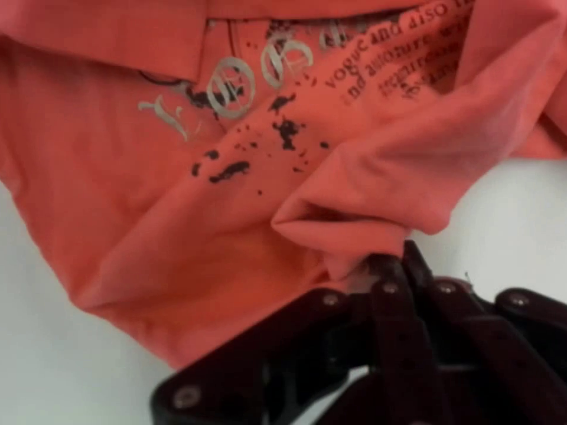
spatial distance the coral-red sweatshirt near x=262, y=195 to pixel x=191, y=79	5.7 centimetres
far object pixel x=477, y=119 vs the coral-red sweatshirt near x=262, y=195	the coral-red sweatshirt near x=262, y=195
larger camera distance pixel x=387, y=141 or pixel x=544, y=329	pixel x=387, y=141
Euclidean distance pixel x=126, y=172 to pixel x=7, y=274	11.5 centimetres
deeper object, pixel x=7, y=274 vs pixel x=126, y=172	pixel x=7, y=274
